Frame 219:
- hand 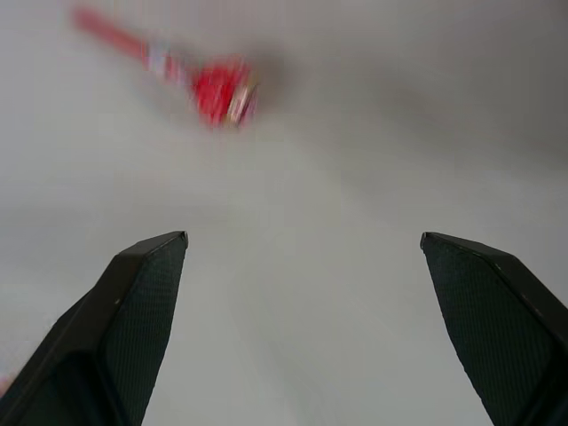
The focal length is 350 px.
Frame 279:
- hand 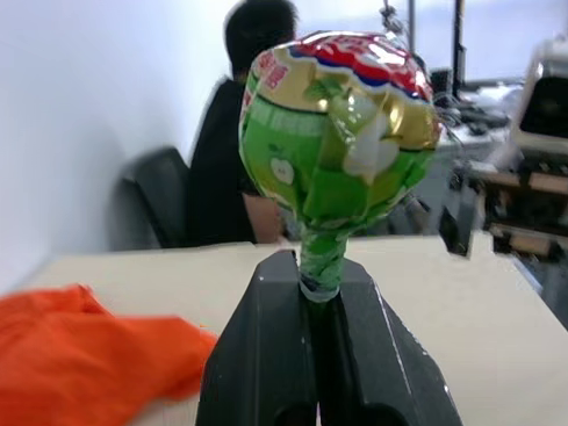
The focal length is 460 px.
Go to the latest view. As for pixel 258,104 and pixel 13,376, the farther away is pixel 13,376.
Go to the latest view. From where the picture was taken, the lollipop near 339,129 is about 66 mm away.
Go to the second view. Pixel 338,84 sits 69 mm from the camera.
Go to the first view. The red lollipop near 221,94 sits 156 mm from the camera.
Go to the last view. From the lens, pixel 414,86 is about 71 mm away.
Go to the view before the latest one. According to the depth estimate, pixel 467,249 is 81 mm from the camera.
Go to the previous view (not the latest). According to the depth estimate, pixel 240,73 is 156 mm from the camera.
